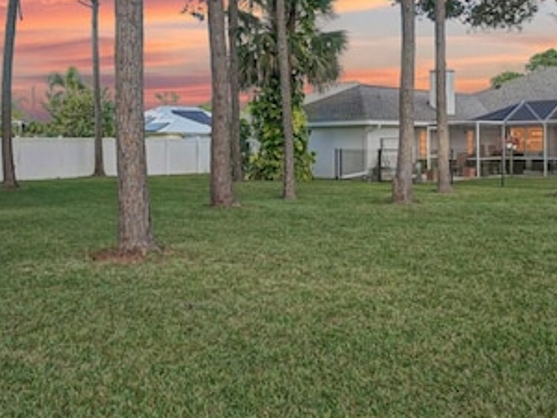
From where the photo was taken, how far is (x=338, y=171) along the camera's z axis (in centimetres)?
2313

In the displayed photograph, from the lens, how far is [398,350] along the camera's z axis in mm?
4080

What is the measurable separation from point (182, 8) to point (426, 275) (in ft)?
55.2

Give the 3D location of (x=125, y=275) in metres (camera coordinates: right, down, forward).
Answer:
(-1.40, 0.60, 6.32)

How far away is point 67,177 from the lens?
24.5 metres

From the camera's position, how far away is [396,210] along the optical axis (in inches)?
449

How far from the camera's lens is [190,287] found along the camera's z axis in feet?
19.2

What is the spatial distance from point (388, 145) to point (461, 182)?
13.6 feet

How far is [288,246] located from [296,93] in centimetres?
1305

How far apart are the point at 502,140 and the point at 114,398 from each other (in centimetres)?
2152

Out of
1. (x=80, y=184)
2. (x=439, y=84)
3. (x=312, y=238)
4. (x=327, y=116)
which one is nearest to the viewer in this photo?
(x=312, y=238)

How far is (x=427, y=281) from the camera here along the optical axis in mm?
5901

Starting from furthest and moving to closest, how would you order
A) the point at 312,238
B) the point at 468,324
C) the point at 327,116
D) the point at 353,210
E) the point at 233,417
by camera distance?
the point at 327,116 → the point at 353,210 → the point at 312,238 → the point at 468,324 → the point at 233,417

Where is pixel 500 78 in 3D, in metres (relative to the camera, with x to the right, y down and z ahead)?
(17.64, -10.33, 52.04)

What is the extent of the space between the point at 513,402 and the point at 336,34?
64.7ft

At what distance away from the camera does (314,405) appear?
3326 mm

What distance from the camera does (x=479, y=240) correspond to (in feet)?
26.2

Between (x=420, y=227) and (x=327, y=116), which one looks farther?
(x=327, y=116)

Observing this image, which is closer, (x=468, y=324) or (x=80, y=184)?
(x=468, y=324)

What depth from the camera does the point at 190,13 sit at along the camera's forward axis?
2063cm

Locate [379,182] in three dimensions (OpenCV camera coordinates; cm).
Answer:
(305, -80, 2005)

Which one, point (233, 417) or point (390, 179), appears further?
point (390, 179)

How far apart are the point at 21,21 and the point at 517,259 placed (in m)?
15.7
